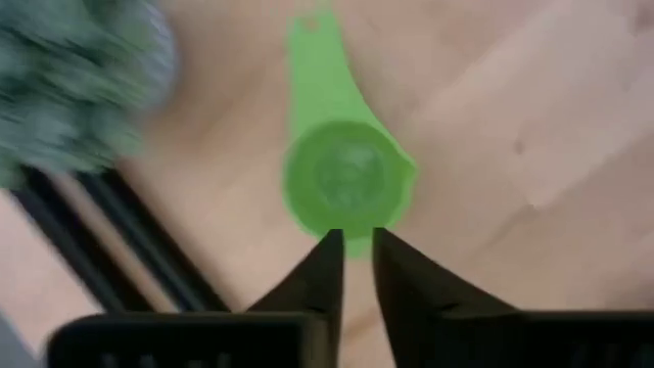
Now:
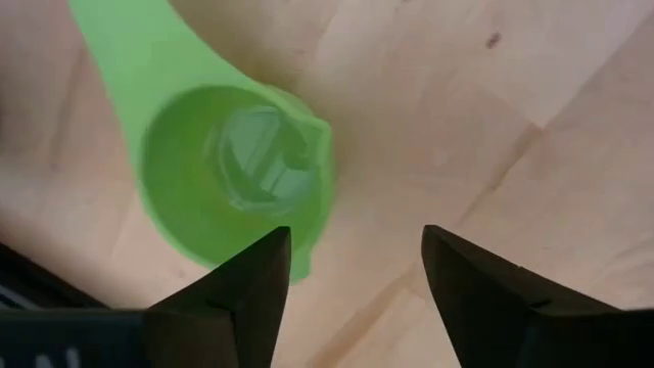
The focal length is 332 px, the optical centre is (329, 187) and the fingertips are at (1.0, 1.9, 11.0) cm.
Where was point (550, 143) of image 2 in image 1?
[538, 220]
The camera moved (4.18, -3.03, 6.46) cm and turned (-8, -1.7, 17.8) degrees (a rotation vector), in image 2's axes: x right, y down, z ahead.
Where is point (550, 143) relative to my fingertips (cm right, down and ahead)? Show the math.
Match in image 1: (538, 220)
Lens distortion: small
With the camera's turn undone = (538, 220) rotated by (8, 1.7, -17.8) degrees = (547, 106)
Parallax in y = 106 - 143 = -37 px
Pixels from centre = 106 - 187 = -81 px
Depth = (focal length * move down - pixels from centre * move ahead) / parallax = (332 * (-3.03) - (-81) * 6.46) / (-37) = (-1005.96 - (-523.26)) / (-37) = -482.7 / (-37) = 13.0 cm
Right of the camera = (x - centre x) * depth / focal length = (550 - 329) * 13.0 / 332 = 8.7 cm
Down from the camera = (y - centre y) * depth / focal length = (143 - 187) * 13.0 / 332 = -1.7 cm
Offset = (right, down, depth) - fingertips = (8.7, -1.7, 13.0) - (1.0, 1.9, 11.0) = (7.7, -3.6, 2.0) cm
Would the fingertips close on that exact spot? no
